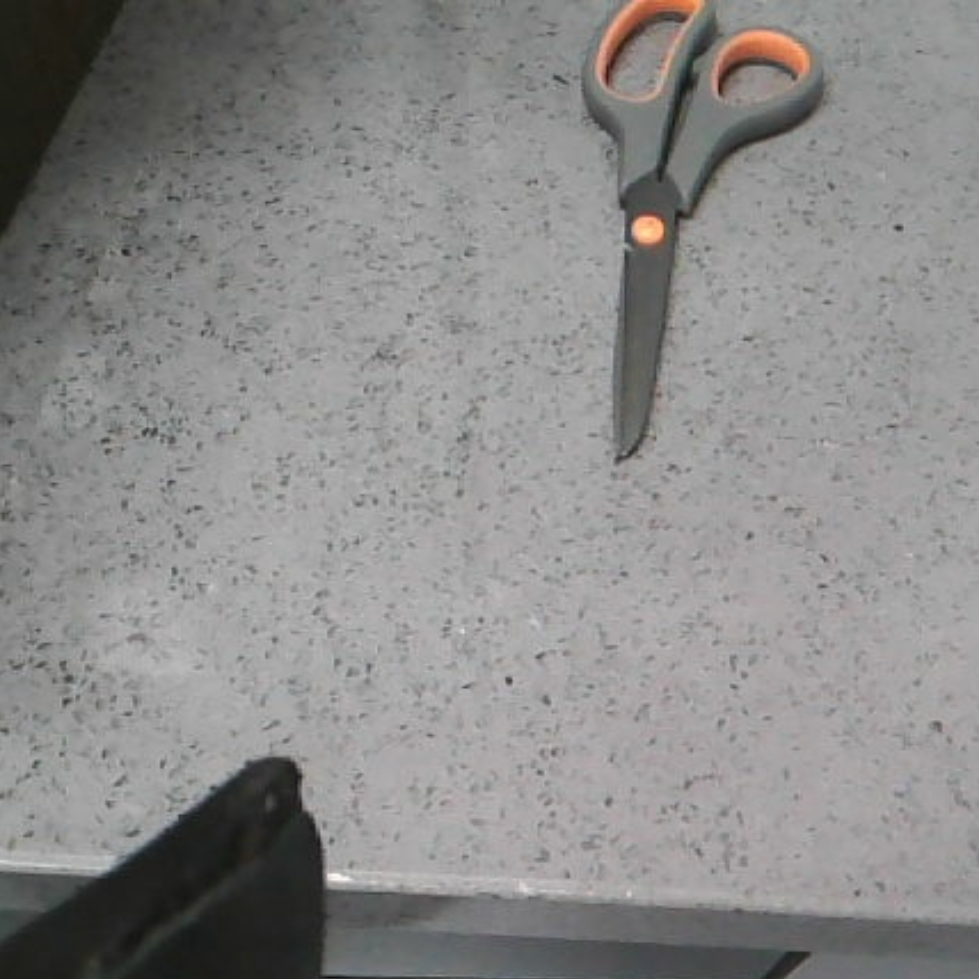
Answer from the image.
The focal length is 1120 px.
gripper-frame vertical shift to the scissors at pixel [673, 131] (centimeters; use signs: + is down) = -6
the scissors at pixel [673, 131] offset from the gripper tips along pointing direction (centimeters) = 30
